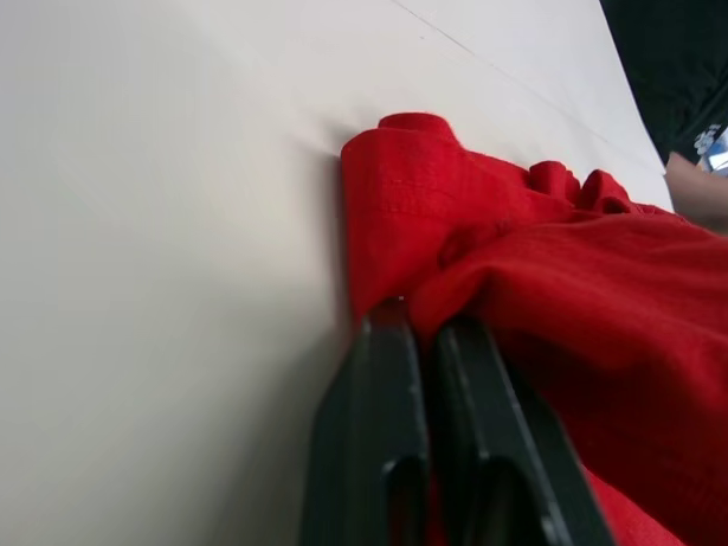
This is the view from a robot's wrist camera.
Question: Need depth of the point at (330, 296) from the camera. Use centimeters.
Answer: 10.0 cm

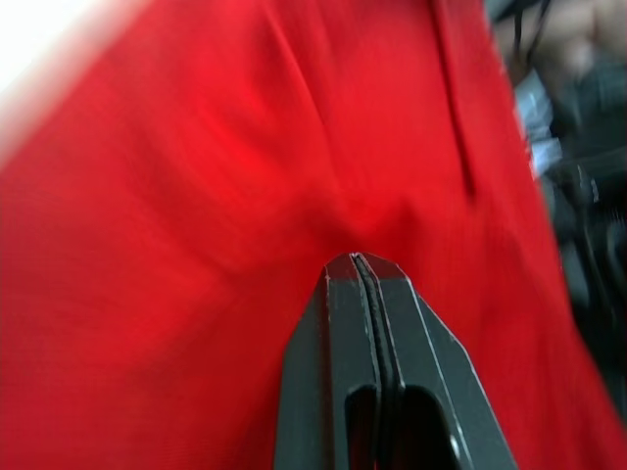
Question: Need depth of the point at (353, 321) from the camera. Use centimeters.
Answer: 6.5 cm

